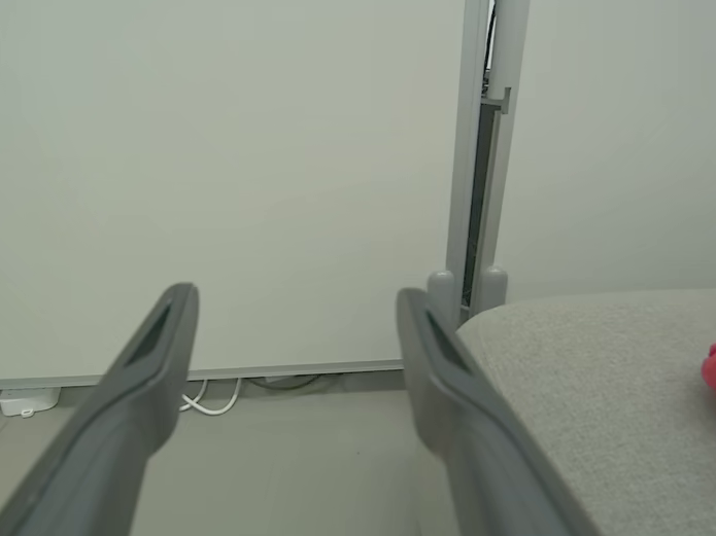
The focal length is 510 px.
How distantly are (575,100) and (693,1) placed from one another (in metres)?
0.172

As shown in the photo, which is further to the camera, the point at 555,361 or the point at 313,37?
the point at 313,37

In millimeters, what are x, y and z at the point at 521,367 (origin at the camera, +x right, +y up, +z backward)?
(123, -77, -398)

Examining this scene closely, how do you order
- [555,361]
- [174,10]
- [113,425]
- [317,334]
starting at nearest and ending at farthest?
[113,425] < [555,361] < [174,10] < [317,334]

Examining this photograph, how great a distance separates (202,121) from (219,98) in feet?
0.127

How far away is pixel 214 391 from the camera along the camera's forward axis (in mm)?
882

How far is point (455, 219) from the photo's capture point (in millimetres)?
747

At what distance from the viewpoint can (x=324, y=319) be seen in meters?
0.796

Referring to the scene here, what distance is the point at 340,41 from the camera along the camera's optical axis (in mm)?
624

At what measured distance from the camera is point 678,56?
26.53 inches

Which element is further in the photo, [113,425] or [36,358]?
[36,358]

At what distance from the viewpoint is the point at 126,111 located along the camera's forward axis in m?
0.626

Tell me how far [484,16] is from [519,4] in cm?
4.3

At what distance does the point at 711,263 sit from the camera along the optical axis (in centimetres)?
82.1

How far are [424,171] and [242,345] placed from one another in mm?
390

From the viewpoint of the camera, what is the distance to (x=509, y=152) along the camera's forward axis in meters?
0.711

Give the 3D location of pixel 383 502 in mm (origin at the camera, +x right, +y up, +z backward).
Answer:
(34, -319, -683)
